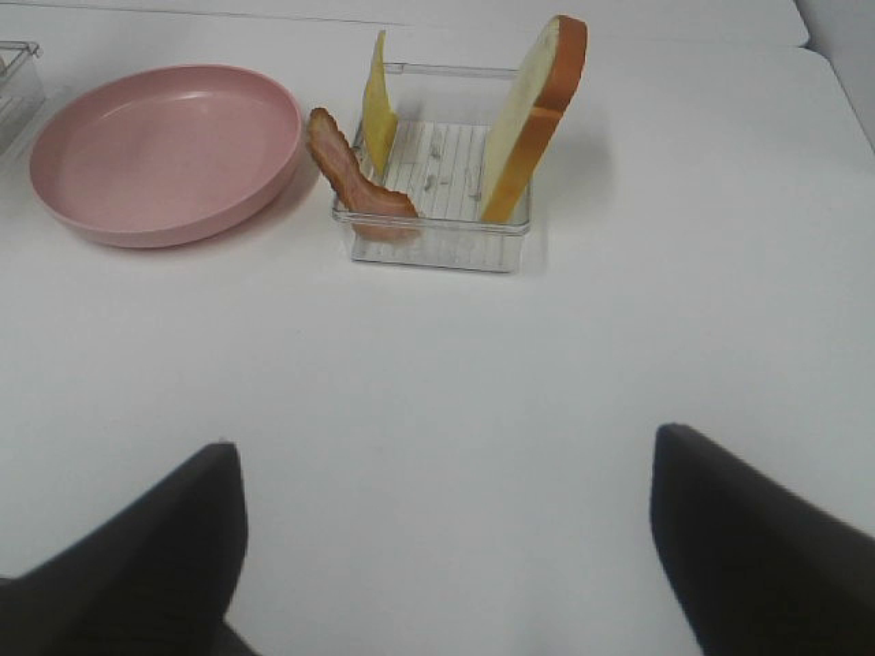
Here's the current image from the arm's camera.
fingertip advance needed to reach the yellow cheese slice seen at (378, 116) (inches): 18
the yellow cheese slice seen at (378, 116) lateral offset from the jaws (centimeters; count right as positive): -4
